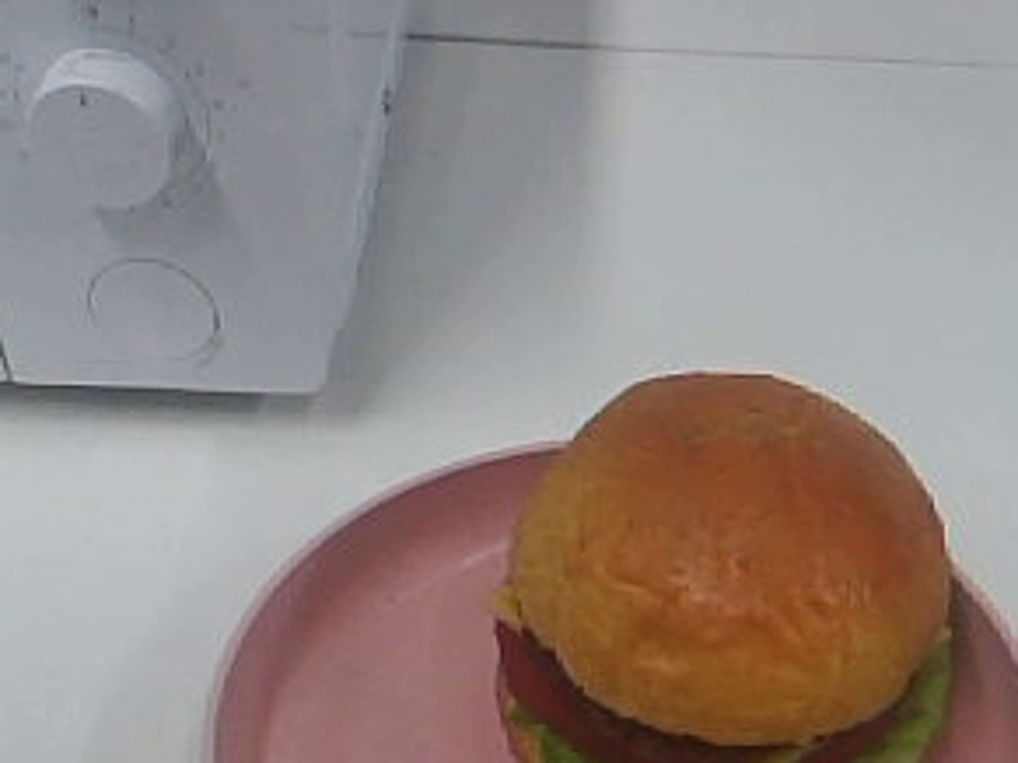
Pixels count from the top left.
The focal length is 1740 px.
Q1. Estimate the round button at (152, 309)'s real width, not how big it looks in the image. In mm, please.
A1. About 35 millimeters

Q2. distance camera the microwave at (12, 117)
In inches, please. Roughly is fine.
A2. About 18 inches

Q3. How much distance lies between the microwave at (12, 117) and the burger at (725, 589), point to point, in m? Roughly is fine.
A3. About 0.23 meters

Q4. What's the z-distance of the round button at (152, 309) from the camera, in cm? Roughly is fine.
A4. About 50 centimeters

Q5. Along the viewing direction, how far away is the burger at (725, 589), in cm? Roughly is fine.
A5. About 38 centimeters

